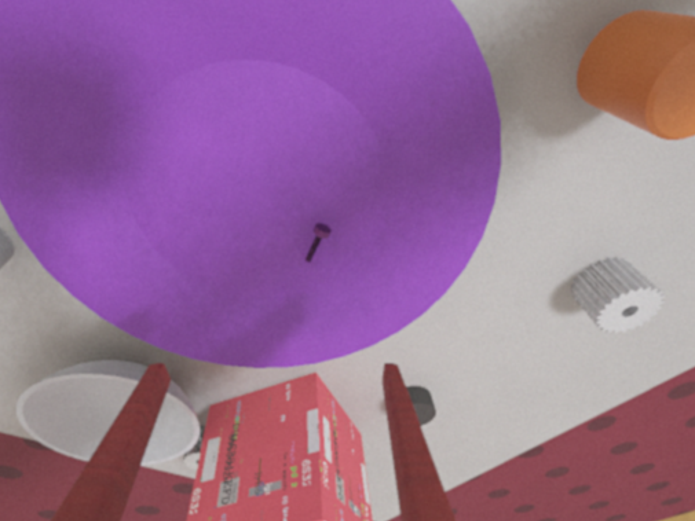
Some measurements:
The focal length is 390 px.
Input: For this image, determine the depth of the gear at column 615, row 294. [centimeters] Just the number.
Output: 18.5
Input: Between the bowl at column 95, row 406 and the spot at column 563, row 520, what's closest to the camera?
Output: bowl at column 95, row 406
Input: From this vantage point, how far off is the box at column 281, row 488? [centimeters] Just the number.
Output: 18.3
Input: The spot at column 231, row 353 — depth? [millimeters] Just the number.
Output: 196
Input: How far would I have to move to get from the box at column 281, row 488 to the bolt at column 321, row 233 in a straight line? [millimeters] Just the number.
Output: 128
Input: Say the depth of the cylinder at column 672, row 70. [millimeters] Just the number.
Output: 110
